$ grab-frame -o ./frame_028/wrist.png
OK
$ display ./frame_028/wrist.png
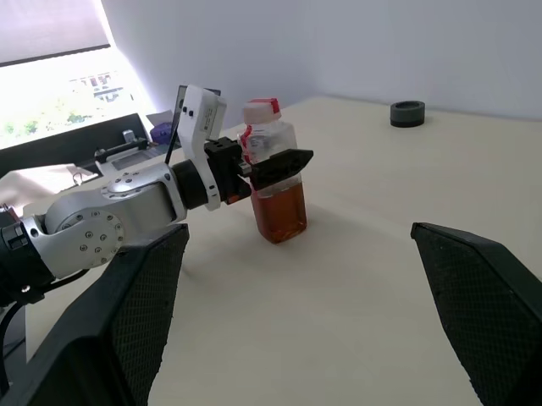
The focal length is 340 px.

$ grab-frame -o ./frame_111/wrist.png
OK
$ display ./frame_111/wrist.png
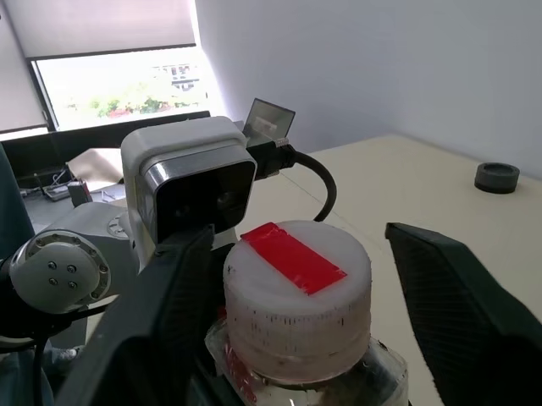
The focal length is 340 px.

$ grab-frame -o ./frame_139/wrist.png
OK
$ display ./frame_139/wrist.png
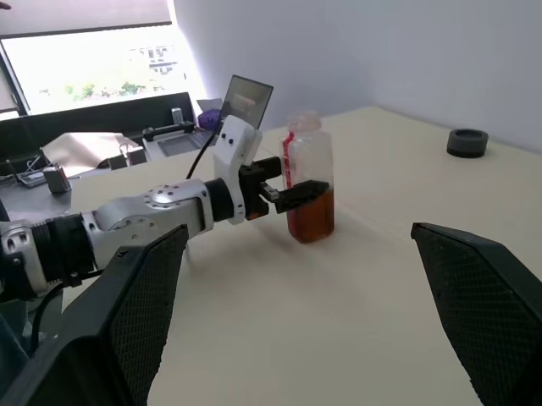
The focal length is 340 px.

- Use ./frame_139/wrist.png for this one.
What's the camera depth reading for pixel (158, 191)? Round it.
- 0.33 m
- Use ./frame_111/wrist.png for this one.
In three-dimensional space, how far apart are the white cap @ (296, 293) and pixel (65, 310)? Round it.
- 0.20 m
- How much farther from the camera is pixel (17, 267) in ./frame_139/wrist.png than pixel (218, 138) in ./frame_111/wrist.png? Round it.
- 0.13 m
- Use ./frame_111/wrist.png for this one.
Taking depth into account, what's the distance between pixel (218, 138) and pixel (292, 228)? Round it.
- 0.04 m
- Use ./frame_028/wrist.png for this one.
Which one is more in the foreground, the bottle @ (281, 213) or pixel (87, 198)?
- Pixel (87, 198)
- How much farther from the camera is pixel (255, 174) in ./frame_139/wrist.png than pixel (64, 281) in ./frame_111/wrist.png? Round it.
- 0.15 m
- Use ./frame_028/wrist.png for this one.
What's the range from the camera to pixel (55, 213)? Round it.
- 0.27 m
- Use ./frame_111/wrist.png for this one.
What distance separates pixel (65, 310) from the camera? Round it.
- 0.22 m
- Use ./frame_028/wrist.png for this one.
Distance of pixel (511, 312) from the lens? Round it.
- 0.06 m
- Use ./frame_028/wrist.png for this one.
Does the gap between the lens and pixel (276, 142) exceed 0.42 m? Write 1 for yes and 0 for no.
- 0
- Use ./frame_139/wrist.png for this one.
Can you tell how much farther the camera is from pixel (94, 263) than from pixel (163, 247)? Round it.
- 0.20 m
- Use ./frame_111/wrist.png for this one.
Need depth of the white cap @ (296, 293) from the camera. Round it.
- 0.08 m
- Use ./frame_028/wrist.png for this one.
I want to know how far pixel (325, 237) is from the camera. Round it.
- 0.38 m
